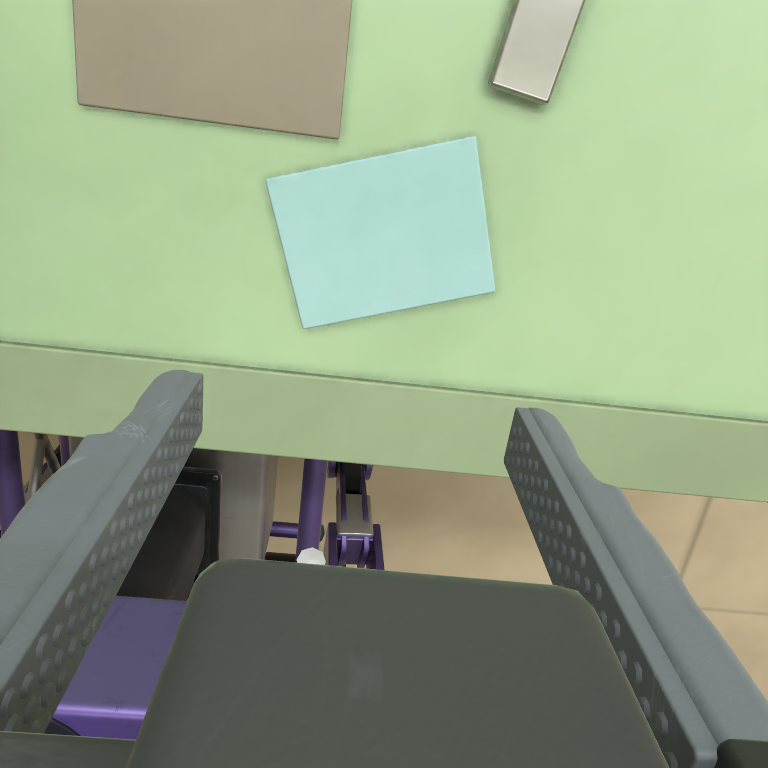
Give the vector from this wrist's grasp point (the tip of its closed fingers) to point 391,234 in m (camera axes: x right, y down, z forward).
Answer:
(0.011, -0.096, 0.201)

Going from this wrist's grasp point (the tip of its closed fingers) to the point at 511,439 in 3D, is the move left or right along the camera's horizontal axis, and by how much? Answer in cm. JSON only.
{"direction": "right", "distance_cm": 4.0}

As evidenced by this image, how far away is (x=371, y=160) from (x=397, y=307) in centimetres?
8.6

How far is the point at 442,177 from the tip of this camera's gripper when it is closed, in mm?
231

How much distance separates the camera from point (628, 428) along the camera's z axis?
421 millimetres

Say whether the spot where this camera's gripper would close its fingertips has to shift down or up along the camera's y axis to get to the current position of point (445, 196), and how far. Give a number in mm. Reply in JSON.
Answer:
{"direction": "up", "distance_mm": 116}

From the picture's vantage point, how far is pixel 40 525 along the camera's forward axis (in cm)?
9.8

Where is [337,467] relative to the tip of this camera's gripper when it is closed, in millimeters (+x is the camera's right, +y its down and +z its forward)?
(-63, 117, 791)

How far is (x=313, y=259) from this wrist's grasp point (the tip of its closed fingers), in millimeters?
224

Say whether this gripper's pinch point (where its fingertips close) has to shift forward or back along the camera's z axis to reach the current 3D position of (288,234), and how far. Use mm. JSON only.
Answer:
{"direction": "forward", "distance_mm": 200}

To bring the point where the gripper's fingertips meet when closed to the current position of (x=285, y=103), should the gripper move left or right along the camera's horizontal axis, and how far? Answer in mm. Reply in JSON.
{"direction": "left", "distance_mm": 46}

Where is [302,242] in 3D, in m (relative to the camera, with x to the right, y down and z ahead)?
(-0.047, -0.082, 0.370)

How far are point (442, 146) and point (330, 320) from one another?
11.9 cm

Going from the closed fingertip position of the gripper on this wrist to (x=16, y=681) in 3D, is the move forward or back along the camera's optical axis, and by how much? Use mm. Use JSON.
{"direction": "back", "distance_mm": 93}

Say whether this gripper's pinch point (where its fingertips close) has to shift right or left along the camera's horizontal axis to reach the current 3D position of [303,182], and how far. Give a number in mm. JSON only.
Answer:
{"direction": "left", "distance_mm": 39}

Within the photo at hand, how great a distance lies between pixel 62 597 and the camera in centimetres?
8.7

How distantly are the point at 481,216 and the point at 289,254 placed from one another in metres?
0.11

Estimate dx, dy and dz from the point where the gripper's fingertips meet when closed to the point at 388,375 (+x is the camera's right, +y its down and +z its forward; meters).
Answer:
(0.010, -0.015, 0.238)

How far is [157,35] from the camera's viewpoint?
327 mm

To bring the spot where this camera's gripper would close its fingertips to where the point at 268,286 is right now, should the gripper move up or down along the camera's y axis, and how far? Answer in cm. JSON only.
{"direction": "up", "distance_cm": 6.8}
